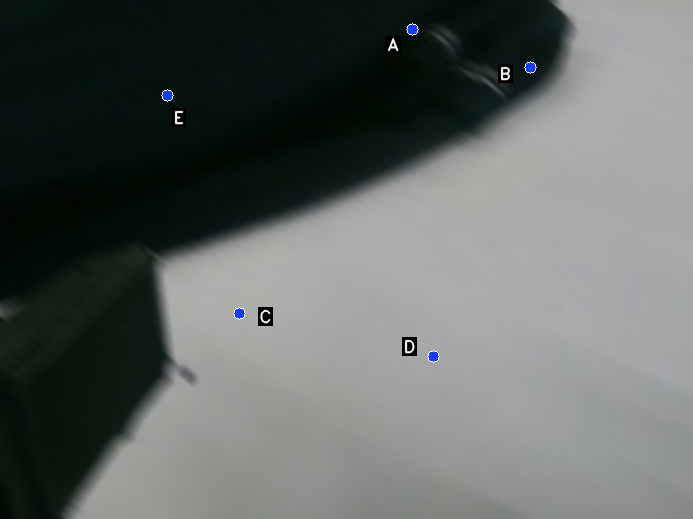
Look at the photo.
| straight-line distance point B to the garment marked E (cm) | 15.6 |
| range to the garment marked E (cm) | 21.6 |
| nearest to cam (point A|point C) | point C |
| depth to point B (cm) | 24.5 |
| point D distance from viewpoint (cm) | 14.9 |
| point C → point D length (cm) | 5.8 |
